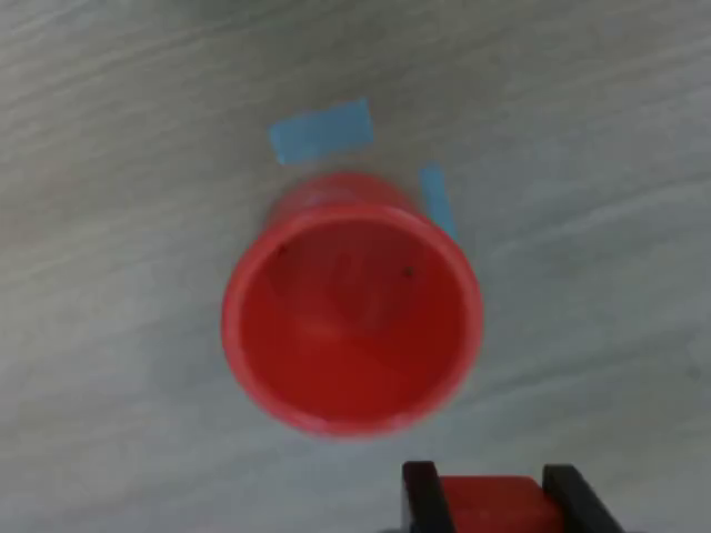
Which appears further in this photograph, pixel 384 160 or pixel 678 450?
pixel 678 450

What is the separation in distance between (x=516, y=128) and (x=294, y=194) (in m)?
0.101

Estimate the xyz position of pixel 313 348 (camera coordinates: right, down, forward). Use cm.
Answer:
(-1.8, 3.6, 30.8)

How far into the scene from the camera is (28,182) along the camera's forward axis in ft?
0.966

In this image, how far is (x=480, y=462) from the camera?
1.199 feet

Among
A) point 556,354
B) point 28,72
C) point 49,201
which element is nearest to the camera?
point 28,72

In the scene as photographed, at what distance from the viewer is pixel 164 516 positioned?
0.367 m

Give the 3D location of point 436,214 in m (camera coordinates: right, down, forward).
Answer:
(0.037, -0.025, 0.311)

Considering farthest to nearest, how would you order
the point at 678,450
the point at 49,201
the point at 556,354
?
the point at 678,450, the point at 556,354, the point at 49,201

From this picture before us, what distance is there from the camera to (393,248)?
0.308 metres

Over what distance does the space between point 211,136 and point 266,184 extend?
0.031m

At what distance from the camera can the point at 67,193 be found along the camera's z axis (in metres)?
0.297

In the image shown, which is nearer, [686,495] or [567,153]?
[567,153]

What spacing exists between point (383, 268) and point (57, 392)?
171 mm

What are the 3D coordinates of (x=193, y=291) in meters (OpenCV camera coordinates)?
(-0.075, 0.011, 0.318)

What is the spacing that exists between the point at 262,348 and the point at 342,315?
0.194ft

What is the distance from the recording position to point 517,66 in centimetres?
28.8

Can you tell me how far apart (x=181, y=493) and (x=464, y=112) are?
0.242m

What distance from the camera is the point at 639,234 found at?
0.321 meters

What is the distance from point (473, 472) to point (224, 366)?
5.75 inches

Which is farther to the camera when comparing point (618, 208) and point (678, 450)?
point (678, 450)

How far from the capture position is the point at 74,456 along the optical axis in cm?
34.9

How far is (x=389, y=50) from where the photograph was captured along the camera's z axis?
0.283m
